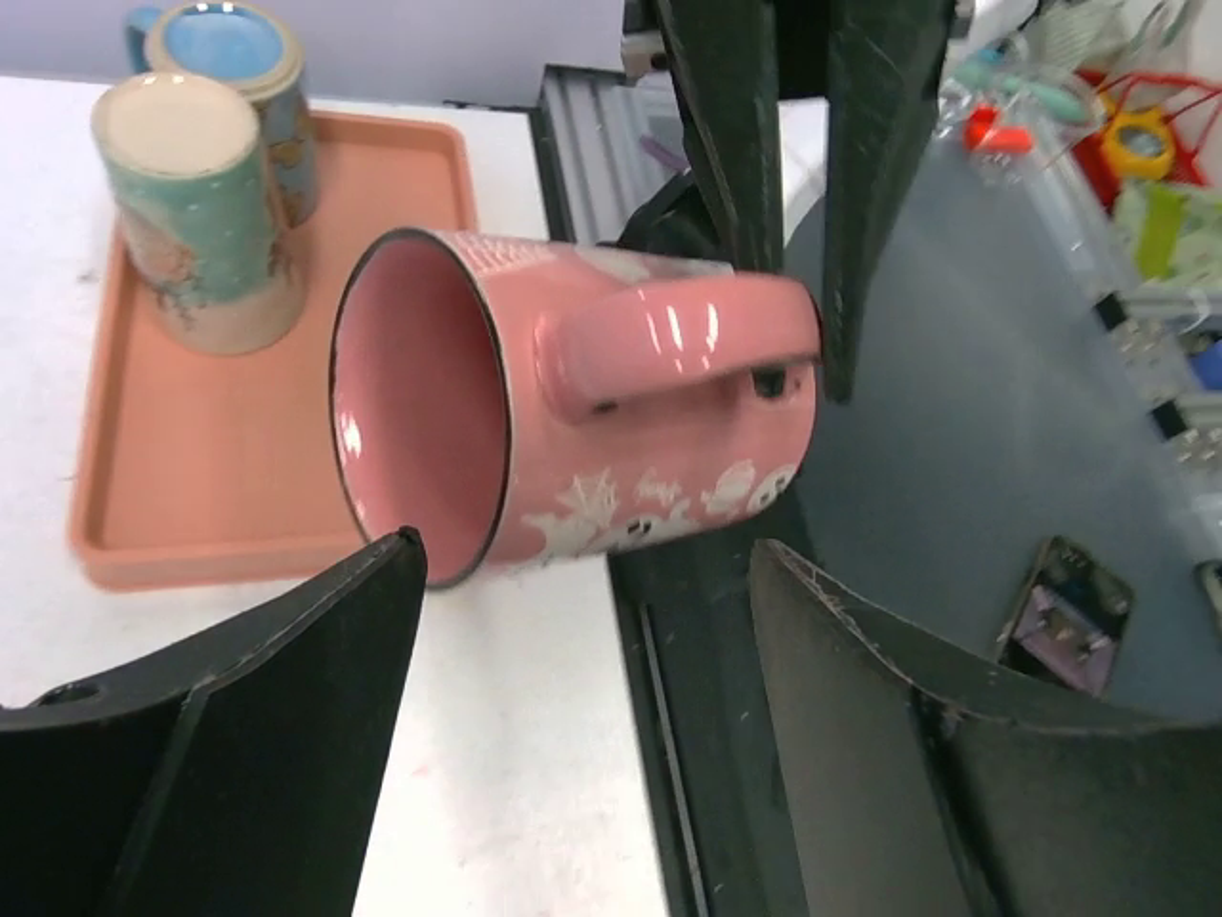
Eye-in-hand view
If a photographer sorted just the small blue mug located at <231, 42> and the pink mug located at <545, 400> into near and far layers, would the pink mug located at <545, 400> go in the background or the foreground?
the foreground

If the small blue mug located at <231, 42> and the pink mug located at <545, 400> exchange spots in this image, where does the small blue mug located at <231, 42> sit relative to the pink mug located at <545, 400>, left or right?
right

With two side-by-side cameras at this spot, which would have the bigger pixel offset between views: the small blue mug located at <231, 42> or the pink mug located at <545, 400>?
the pink mug

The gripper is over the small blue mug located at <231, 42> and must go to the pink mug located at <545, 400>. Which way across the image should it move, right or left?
right

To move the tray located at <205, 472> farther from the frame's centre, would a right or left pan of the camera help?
right

